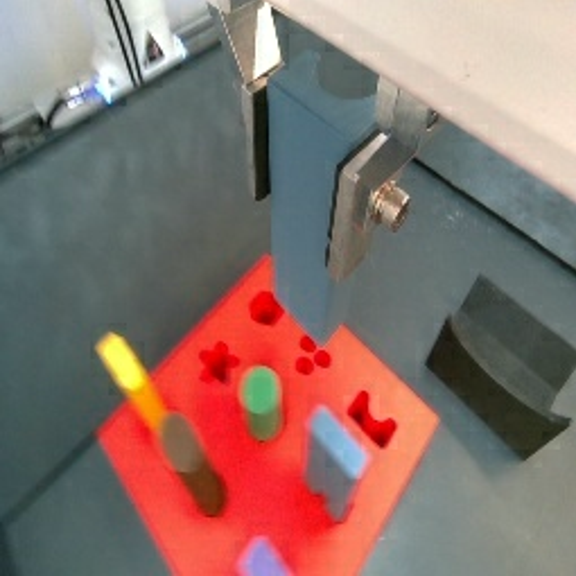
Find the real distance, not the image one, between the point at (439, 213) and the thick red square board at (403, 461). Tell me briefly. My estimate is 31.6 cm.
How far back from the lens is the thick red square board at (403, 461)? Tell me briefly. Estimated at 31.5 cm.
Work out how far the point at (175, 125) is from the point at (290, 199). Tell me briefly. ~31.0 cm
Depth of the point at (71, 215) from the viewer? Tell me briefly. The depth is 35.7 cm.
